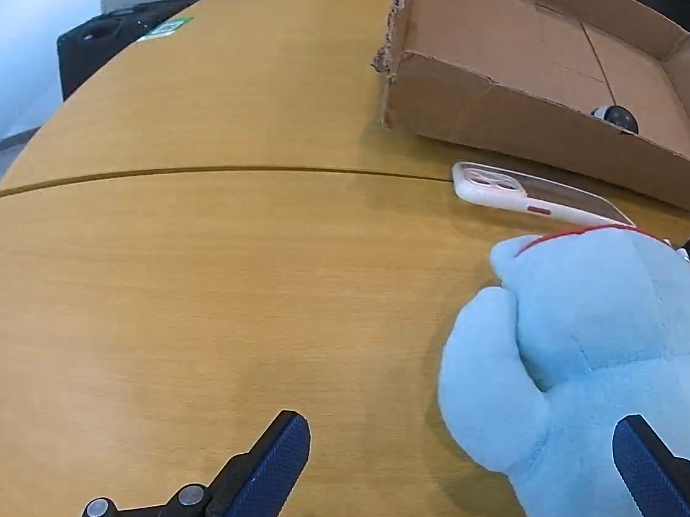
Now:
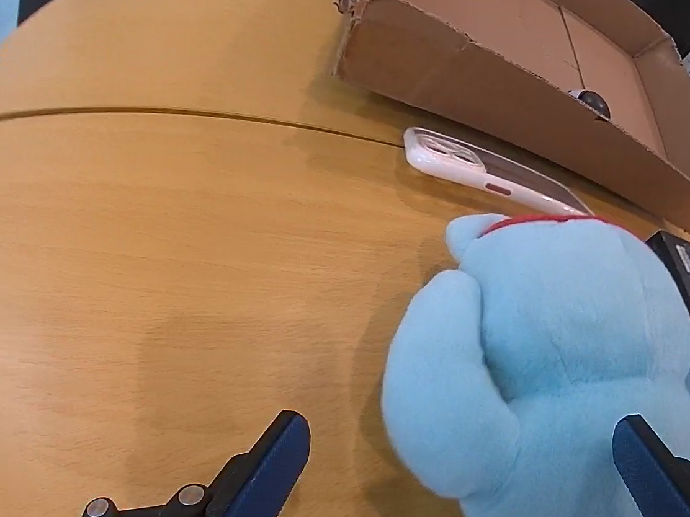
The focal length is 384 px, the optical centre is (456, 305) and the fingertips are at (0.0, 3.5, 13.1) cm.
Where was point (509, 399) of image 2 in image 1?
[545, 388]
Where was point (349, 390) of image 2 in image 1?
[417, 392]
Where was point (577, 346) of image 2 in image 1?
[595, 338]
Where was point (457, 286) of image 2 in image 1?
[493, 299]
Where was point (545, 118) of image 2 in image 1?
[575, 140]
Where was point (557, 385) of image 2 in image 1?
[582, 373]
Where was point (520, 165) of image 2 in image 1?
[561, 184]
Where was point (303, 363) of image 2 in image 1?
[376, 373]
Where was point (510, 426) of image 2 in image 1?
[541, 411]
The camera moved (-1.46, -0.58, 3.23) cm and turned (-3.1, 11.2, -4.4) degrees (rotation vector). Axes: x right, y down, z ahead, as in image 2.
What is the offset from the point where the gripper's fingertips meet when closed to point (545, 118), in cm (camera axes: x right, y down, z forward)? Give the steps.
In image 1: (575, 140)
Lens distortion: too large to triangulate
Depth ≈ 25.0 cm
Right of the camera ≈ 6.5 cm
Down from the camera ≈ -13.6 cm
Offset = (right, down, depth) - fingertips = (6.5, -13.6, 25.0) - (0.0, 3.5, 13.1) = (6.5, -17.1, 11.9) cm
Between the fingers? no
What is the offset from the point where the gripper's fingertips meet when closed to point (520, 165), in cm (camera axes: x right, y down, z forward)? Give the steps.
In image 1: (561, 184)
Lens distortion: too large to triangulate
Depth ≈ 29.8 cm
Right of the camera ≈ 5.3 cm
Down from the camera ≈ -11.6 cm
Offset = (right, down, depth) - fingertips = (5.3, -11.6, 29.8) - (0.0, 3.5, 13.1) = (5.3, -15.1, 16.7) cm
Between the fingers? no
